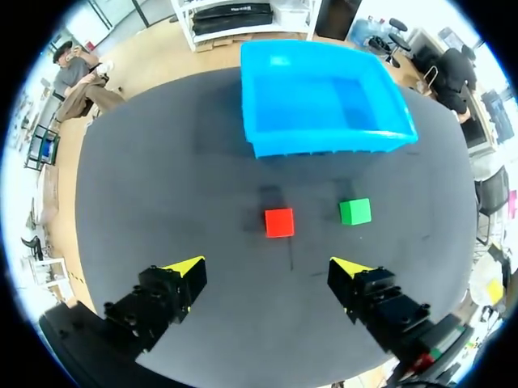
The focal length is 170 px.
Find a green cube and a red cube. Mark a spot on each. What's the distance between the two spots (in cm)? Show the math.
Green cube: pixel (354, 212), depth ≈ 18.2 cm
Red cube: pixel (279, 218), depth ≈ 18.3 cm
Gap in the image plane ≈ 9.1 cm
Depth gap = 18.3 - 18.2 = 0.1 cm
Straight-line distance = sqrt(gap in the image plane^2 + depth gap^2) = sqrt(9.1^2 + 0.1^2) = 9.1 cm
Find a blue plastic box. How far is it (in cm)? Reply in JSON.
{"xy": [317, 97], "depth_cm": 22.3}
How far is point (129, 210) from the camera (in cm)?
20.0
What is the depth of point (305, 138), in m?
0.16
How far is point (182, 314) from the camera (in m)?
0.07
